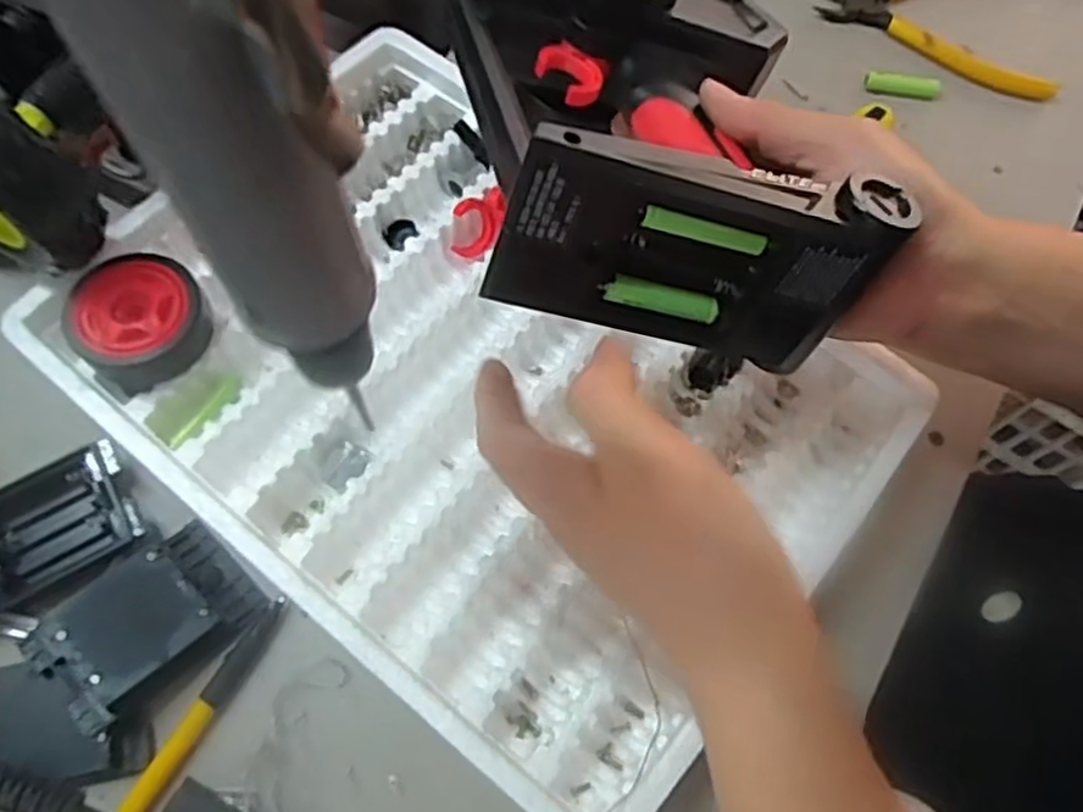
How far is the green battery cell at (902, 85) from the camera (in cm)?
48.2
